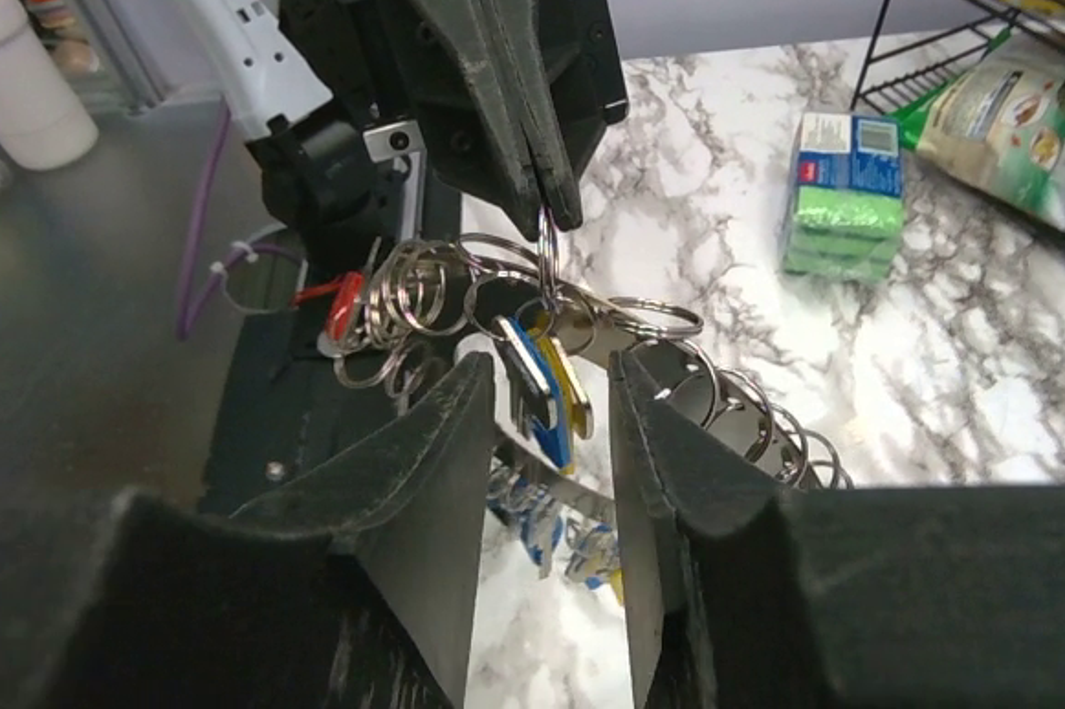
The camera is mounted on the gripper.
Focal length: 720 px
gripper opening for the green sponge pack: 8 centimeters
the green sponge pack z-depth: 50 centimeters
